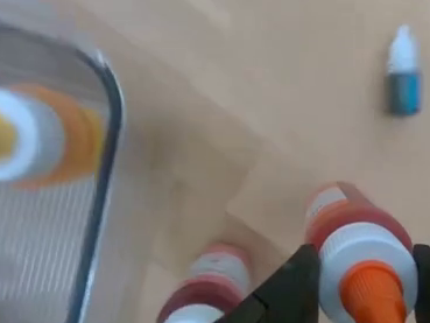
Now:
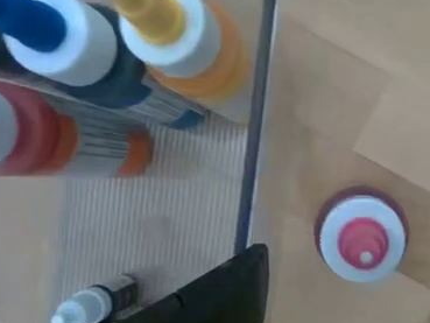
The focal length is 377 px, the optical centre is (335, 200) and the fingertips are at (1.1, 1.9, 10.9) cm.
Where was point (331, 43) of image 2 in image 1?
[213, 101]
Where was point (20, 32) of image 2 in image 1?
out of view
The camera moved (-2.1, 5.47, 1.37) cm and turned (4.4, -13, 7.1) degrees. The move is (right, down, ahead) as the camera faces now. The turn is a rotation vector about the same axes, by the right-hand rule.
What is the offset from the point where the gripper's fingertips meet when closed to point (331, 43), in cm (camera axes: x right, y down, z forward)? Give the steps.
Match in image 1: (213, 101)
Lens distortion: small
Without the rotation = (213, 101) rotated by (-4.4, 13, -7.1) degrees = (295, 145)
Parallax in y = 145 - 43 = 102 px
Pixels from centre = 145 - 200 = -55 px
Depth = (focal length · move down - pixels from centre · move ahead) / parallax = (377 · 5.47 - (-55) · 1.37) / 102 = (2062.19 - (-75.35)) / 102 = 2137.54 / 102 = 21.0 cm
Right of the camera = (x - centre x) · depth / focal length = (331 - 335) · 21.0 / 377 = -0.2 cm
Down from the camera = (y - centre y) · depth / focal length = (43 - 200) · 21.0 / 377 = -8.7 cm
From the fingertips = (right, down, depth) - fingertips = (-0.2, -8.7, 21.0) - (1.1, 1.9, 10.9) = (-1.3, -10.6, 10.1) cm
Between the fingers? no
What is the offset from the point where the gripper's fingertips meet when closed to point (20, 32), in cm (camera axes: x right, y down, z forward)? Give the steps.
Match in image 1: out of view, so can't triangulate
Depth by eye ≈ 10.8 cm
Right of the camera = (x - centre x) · depth / focal length = (20 - 335) · 10.8 / 377 = -9.0 cm
Down from the camera = (y - centre y) · depth / focal length = (32 - 200) · 10.8 / 377 = -4.8 cm
From the fingertips = (right, down, depth) - fingertips = (-9.0, -4.8, 10.8) - (1.1, 1.9, 10.9) = (-10.1, -6.7, -0.1) cm
Between the fingers? no
